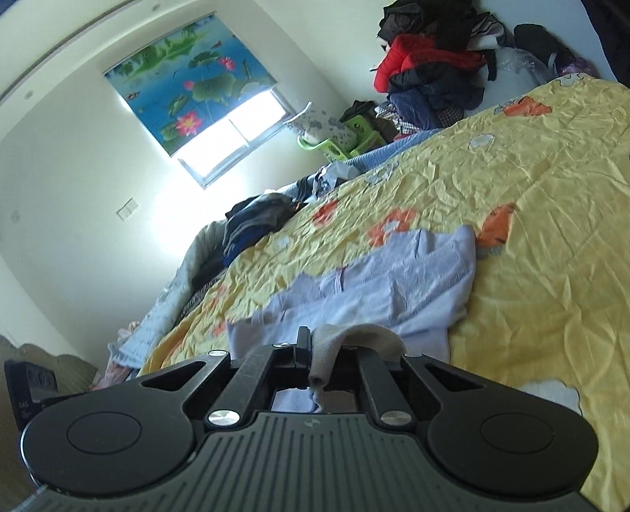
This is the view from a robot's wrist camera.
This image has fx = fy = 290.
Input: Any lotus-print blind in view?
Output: Yes
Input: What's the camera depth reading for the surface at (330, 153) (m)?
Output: 2.14 metres
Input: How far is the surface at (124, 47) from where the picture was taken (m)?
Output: 1.67 metres
